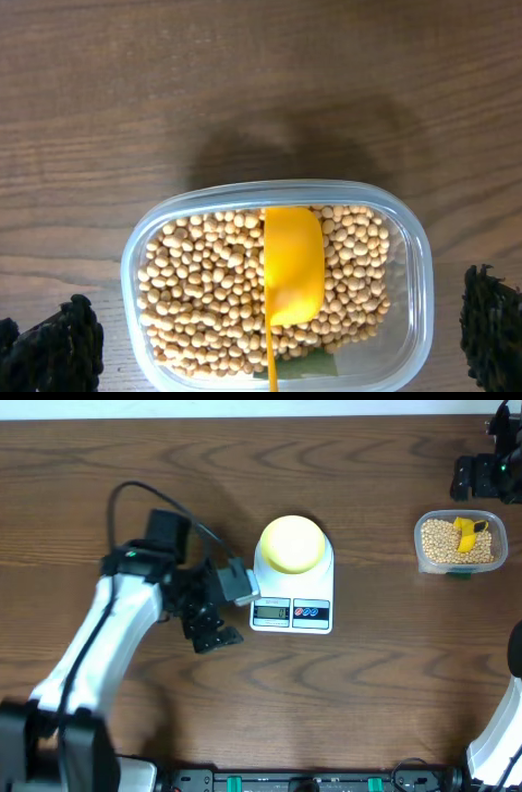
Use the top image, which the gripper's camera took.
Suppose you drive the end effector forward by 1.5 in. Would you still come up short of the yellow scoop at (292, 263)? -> Yes.
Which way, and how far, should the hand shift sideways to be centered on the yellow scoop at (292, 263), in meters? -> For the yellow scoop at (292, 263): 0.013 m to the right.
